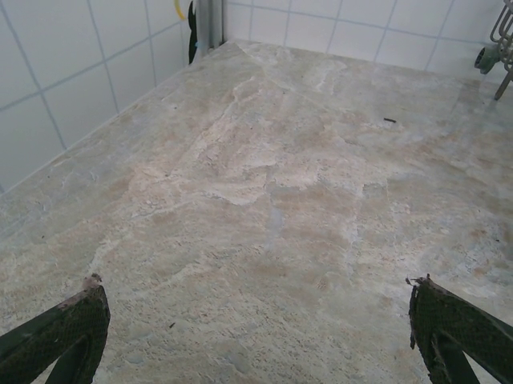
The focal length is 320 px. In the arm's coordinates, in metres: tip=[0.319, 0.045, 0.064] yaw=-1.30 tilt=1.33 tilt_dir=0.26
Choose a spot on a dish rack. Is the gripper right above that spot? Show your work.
Dish rack: at (499, 52)
Where the gripper would land: (250, 374)
Offset right in the picture ~ 0.282 m
Offset up in the picture ~ 0.332 m
Picture right, in the arm's axes = (cos(yaw), sin(yaw)) = (cos(-1.30), sin(-1.30)) = (0.267, -0.964)
Picture up, in the arm's axes = (-sin(yaw), cos(yaw)) = (0.964, 0.267)
Move = offset right * picture right + offset up * picture up = 0.282 * (0.267, -0.964) + 0.332 * (0.964, 0.267) = (0.395, -0.183) m
New position = tip + move = (0.319, 0.045) + (0.395, -0.183) = (0.714, -0.138) m
Length of the move = sqrt(0.395**2 + (-0.183)**2) = 0.435 m
Lined up (within 0.02 m)? 0.435 >= 0.02, so no
